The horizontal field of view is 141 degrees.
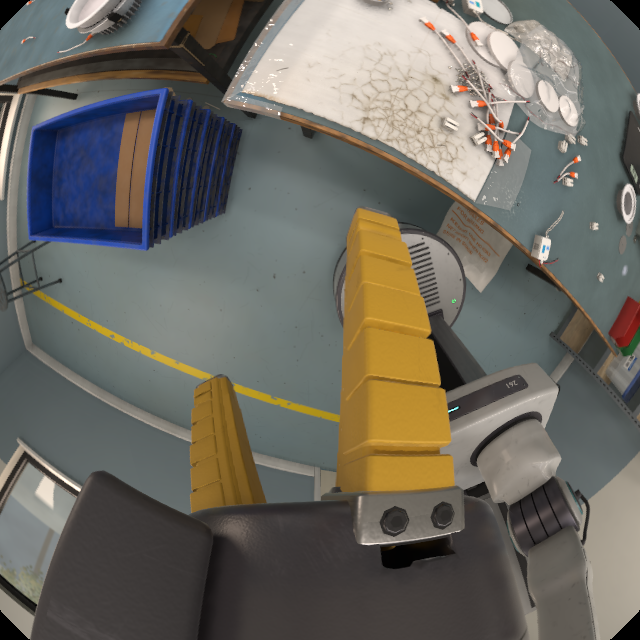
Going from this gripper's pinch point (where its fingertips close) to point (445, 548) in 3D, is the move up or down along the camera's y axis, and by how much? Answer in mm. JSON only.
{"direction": "down", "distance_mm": 17}

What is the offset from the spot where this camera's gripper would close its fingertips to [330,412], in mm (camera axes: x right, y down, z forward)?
(66, 596, 1520)

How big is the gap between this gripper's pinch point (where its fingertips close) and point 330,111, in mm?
359

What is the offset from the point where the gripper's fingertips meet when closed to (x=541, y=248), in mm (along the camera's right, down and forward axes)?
(429, -160, 226)

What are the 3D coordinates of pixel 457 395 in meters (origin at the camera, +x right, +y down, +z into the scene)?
(0.214, 0.117, 0.355)

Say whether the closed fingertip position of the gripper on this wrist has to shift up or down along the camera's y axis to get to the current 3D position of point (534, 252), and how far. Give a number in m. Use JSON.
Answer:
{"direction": "up", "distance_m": 0.155}

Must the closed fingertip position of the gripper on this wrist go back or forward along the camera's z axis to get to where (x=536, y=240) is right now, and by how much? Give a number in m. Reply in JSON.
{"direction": "forward", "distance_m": 0.235}

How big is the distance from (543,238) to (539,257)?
4.0cm

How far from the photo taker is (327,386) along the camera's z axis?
1545 mm

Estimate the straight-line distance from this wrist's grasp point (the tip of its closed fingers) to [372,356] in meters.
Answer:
0.092

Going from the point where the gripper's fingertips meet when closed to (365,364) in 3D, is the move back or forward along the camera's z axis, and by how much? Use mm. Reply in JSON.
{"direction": "back", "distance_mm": 92}

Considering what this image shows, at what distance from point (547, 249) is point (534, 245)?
3.0cm

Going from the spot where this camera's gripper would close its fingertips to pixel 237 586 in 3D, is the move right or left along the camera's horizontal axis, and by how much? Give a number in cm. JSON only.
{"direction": "left", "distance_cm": 1.6}

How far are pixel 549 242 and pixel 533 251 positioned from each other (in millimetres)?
42

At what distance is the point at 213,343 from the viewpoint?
4.570 ft

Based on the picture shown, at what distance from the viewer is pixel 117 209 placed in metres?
0.560

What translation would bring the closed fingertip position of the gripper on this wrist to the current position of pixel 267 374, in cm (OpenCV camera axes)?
(-31.5, 30.2, 135.8)

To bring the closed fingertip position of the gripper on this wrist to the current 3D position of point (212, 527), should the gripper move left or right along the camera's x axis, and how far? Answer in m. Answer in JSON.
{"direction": "left", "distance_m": 0.023}

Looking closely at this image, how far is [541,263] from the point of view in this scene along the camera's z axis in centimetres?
38.1

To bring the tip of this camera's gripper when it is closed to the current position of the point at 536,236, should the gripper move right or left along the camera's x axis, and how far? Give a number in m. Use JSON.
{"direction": "right", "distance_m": 0.426}
